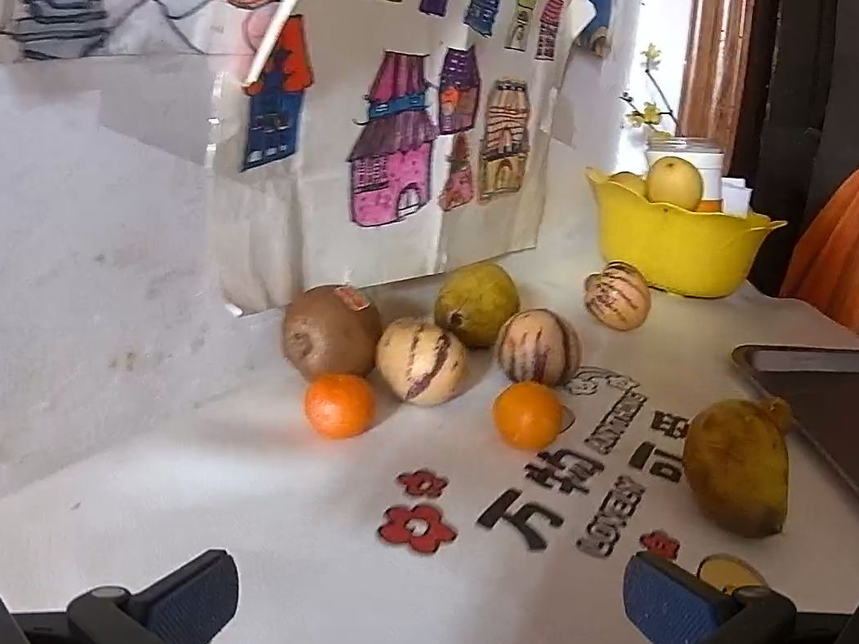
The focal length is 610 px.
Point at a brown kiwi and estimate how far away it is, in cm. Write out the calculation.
Pixel: (329, 332)
Endpoints: (281, 338), (384, 326)
Span in the image = √((384 − 281)² + (338 − 326)²) = 104 px
Real span ≈ 5.6 cm
Depth = focal length × real span ÷ span in the image = 610 × 5.6 ÷ 104 = 32.8 cm
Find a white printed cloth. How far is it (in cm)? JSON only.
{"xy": [279, 579], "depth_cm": 20.7}
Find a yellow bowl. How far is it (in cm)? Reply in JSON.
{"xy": [677, 244], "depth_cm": 52.5}
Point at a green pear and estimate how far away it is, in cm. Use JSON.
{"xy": [476, 303], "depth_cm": 37.6}
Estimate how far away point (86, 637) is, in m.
0.071
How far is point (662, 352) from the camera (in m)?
0.444
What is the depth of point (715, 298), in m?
0.593
